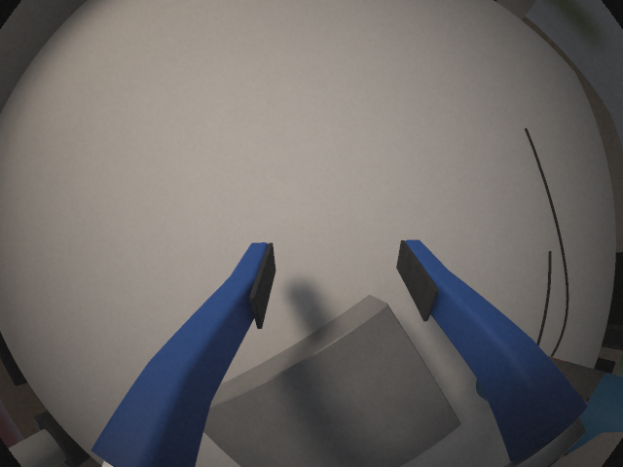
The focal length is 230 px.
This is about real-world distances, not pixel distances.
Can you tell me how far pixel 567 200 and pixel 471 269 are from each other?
0.181 meters

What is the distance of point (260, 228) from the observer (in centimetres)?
12.7

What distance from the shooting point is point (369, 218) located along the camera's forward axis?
12.9 cm

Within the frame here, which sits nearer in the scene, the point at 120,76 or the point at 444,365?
the point at 444,365

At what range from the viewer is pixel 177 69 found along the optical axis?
143mm

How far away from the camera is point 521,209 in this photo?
13.3 centimetres

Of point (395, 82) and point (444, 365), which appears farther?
point (395, 82)

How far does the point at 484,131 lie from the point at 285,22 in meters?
0.201

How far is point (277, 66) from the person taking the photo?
143 mm

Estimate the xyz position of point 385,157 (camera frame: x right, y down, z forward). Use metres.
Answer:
(0.047, -0.048, 0.134)

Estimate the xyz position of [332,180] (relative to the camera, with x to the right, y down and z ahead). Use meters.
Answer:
(0.012, -0.031, 0.131)

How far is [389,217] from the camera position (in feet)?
0.424

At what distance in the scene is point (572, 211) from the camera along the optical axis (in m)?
0.137

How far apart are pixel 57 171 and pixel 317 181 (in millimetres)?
271

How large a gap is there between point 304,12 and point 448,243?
0.246m

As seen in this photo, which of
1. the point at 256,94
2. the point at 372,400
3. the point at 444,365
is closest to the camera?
the point at 372,400

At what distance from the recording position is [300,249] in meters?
0.126
